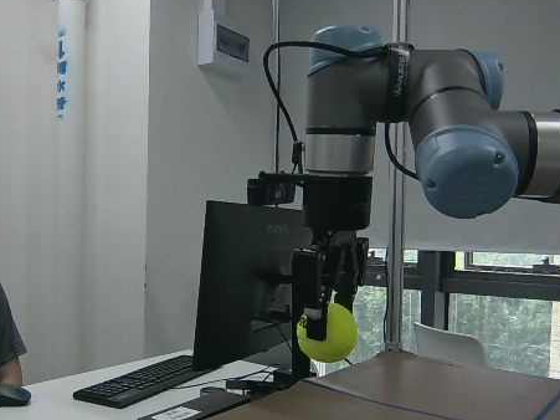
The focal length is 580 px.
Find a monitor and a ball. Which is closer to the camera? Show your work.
Monitor: at (251, 240), depth: about 118.0 cm
Ball: at (339, 343), depth: about 61.9 cm
Compare the depths: 61.9 < 118.0
Answer: ball
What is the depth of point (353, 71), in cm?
57.7
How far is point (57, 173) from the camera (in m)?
2.588
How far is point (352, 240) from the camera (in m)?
0.631
